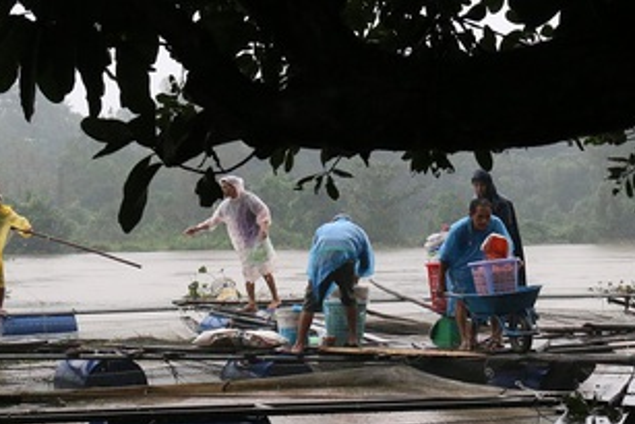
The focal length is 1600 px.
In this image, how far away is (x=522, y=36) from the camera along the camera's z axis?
431 cm

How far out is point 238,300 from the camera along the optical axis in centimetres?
1454

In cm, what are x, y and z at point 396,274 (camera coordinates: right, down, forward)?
(146, 116, 2984)

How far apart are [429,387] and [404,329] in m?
4.41

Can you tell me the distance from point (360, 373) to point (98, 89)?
7374 mm

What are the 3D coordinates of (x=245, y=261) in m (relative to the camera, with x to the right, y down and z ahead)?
(-0.65, 0.45, 14.34)

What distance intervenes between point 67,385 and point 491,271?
3.00m

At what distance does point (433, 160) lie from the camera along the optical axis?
13.9 feet

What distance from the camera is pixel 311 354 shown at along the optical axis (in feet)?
33.6

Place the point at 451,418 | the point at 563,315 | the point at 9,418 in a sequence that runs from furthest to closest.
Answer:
the point at 563,315 → the point at 451,418 → the point at 9,418

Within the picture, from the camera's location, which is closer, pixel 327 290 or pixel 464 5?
pixel 464 5

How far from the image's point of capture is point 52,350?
408 inches

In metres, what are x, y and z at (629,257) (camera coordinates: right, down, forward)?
(7.72, 1.13, 39.90)

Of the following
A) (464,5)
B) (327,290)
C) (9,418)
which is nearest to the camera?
(464,5)

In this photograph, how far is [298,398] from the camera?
8963 mm

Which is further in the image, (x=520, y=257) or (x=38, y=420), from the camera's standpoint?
(x=520, y=257)

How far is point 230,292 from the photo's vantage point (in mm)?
15329

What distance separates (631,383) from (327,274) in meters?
3.37

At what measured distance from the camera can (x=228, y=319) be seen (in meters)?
13.3

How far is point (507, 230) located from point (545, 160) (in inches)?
2263

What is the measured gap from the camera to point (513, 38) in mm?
4336

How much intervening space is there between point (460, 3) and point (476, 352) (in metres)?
6.63

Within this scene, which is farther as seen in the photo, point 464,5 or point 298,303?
point 298,303
